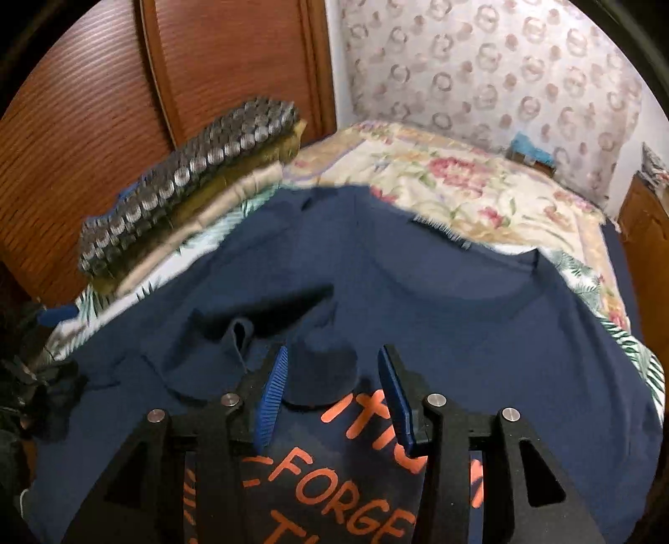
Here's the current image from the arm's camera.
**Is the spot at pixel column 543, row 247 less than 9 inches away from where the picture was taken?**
no

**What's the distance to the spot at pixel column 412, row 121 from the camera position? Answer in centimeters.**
154.9 centimeters

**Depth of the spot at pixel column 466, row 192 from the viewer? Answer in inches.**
26.8 inches

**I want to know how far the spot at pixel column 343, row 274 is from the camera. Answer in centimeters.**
18.6 centimeters

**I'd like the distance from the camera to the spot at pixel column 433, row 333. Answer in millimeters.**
155 millimeters

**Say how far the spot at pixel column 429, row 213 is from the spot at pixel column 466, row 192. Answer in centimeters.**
20.8 centimeters

